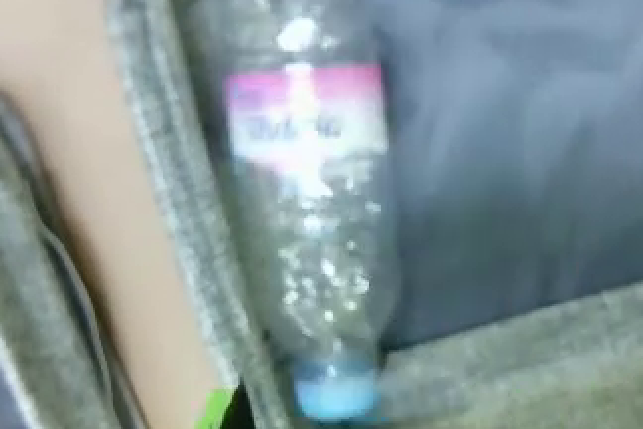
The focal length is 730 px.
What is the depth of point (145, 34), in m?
0.229
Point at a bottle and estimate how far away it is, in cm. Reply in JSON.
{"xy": [310, 195], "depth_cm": 26.4}
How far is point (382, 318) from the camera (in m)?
0.287
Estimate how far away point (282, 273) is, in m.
0.272
